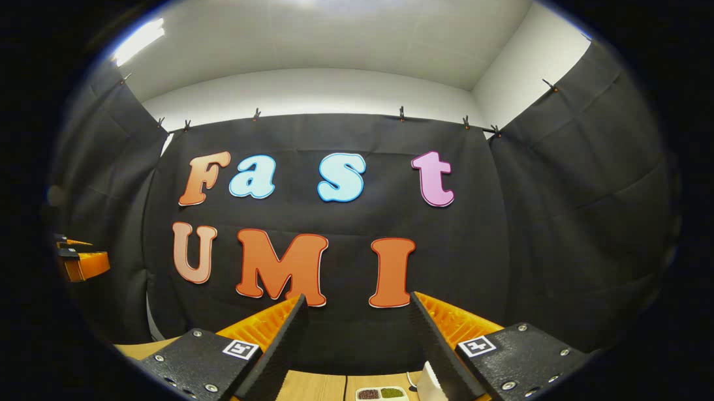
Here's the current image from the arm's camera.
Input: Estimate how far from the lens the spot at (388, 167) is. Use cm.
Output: 75.7 cm.
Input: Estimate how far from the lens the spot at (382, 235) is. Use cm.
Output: 67.8 cm.
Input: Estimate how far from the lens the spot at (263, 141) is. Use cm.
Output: 83.2 cm.
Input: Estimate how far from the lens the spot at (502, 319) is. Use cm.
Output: 54.8 cm.
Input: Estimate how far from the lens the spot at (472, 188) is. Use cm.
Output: 73.7 cm.
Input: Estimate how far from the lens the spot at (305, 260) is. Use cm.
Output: 64.2 cm.
